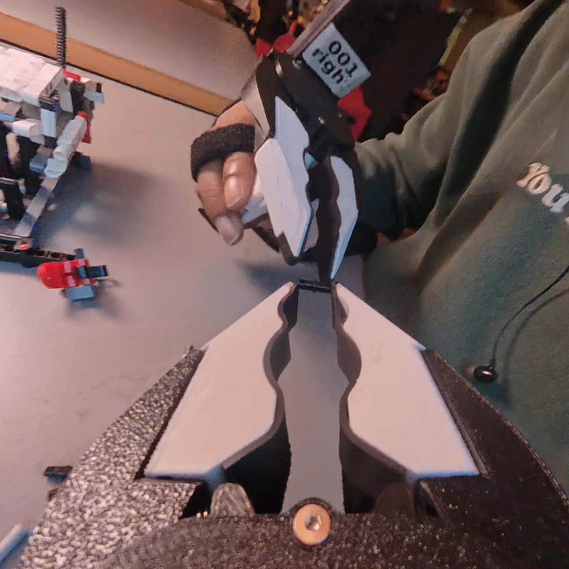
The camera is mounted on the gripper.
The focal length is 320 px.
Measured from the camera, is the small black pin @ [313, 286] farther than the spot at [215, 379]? Yes.
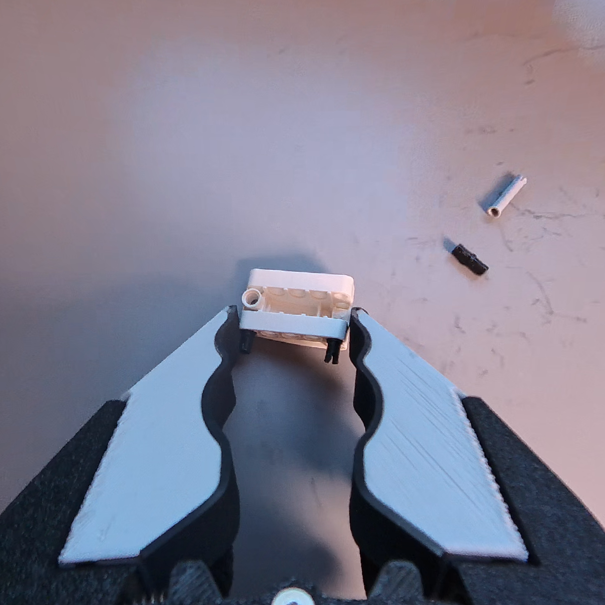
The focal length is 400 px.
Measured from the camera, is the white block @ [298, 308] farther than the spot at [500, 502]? Yes.
